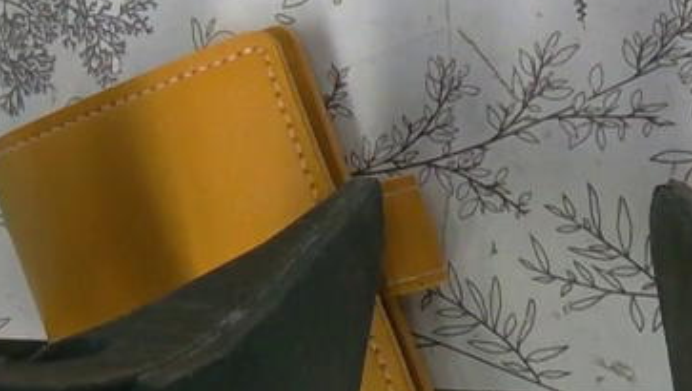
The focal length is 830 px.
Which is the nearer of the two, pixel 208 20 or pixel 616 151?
pixel 616 151

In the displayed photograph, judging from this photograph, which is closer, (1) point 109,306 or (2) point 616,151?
(2) point 616,151

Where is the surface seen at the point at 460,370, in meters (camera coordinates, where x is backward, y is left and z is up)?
(-0.167, -0.023, -0.035)

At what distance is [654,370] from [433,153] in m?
0.06

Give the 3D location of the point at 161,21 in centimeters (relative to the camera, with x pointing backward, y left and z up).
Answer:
(-19.1, 4.0, 3.9)

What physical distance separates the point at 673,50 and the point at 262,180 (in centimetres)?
7.9

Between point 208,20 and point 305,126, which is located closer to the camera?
point 305,126

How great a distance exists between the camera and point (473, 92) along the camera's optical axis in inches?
6.28

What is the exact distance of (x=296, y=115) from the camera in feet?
0.51

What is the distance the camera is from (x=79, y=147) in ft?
0.56

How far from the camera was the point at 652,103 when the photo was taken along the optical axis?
5.67 inches

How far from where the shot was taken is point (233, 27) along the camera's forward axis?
0.18 meters

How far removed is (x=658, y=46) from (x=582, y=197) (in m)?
0.03

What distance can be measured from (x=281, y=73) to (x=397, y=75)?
25 mm

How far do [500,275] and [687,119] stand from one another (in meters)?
0.05

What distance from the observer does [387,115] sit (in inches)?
6.64

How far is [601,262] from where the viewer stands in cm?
15.2

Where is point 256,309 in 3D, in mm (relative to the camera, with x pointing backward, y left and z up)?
(-93, 9, -12)

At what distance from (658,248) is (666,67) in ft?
0.11

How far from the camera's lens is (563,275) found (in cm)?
15.6

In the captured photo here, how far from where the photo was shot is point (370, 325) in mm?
146
